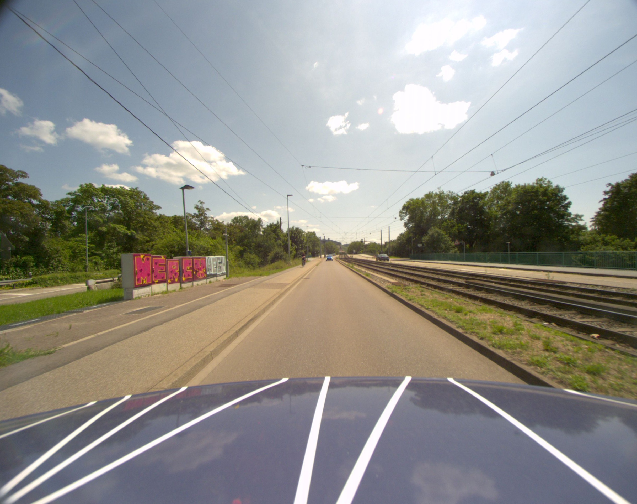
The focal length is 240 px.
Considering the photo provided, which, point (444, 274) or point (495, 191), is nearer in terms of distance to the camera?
point (444, 274)

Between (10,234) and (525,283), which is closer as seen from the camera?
(525,283)

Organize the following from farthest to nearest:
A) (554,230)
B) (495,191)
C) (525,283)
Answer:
(495,191) → (554,230) → (525,283)

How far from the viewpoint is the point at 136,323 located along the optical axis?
221 inches

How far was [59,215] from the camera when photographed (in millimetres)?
23725

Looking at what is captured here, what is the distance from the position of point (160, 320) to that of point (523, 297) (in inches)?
436

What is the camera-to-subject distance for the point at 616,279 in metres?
12.9

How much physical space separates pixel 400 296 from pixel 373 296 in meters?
1.14

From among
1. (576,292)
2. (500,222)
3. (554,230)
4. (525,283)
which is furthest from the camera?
(500,222)

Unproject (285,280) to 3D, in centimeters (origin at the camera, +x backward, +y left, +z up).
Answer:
(-1480, 196, -175)

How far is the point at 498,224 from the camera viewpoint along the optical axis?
5155cm

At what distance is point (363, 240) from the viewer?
2911 inches

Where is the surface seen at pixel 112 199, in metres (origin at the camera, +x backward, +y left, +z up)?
(-36.75, 30.21, 7.70)

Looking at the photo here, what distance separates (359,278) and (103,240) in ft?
126

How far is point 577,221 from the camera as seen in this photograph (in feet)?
134

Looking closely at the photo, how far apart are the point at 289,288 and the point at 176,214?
62599 mm

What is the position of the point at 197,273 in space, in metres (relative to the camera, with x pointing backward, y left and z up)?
(-11.49, 5.66, -1.02)

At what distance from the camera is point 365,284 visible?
12665 mm

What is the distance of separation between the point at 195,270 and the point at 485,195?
63.7 metres

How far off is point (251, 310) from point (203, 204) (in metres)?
30.3

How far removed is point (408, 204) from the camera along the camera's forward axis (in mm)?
60822

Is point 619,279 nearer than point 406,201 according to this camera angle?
Yes

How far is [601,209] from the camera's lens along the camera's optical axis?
41821 millimetres
